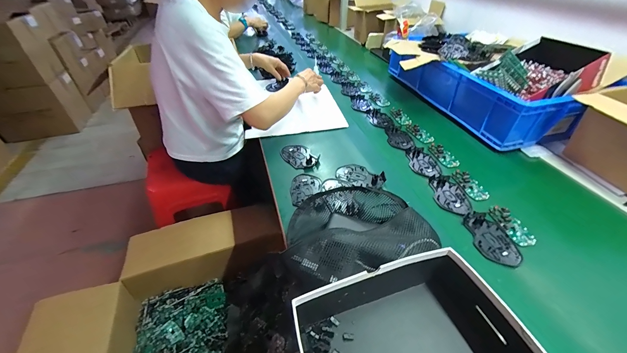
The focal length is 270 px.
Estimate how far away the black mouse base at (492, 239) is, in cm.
51.2
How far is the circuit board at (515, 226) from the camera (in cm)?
52.9
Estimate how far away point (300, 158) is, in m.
0.698
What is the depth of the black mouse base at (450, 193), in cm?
60.3
